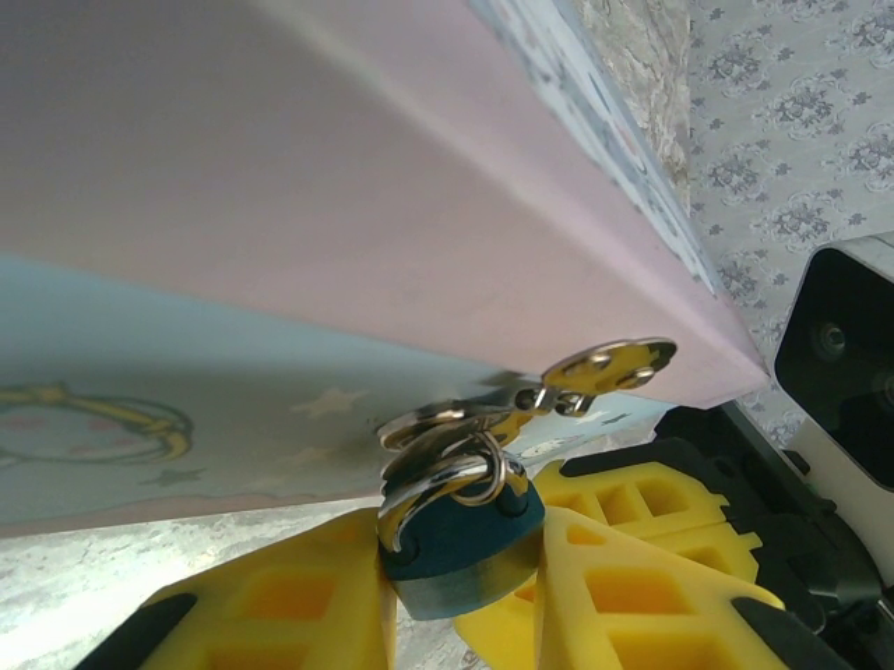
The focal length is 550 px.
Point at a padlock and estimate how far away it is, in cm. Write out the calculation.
Location: (461, 519)
Edges: (381, 555), (539, 498)
Size in the image = sqrt((539 - 381)^2 + (555 - 498)^2) = 168 px
Physical size: about 2.4 cm
Depth = focal length * physical size / size in the image = 550 * 2.4 / 168 = 7.9 cm
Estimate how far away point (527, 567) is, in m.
0.081
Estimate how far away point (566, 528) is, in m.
0.082
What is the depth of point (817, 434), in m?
0.143
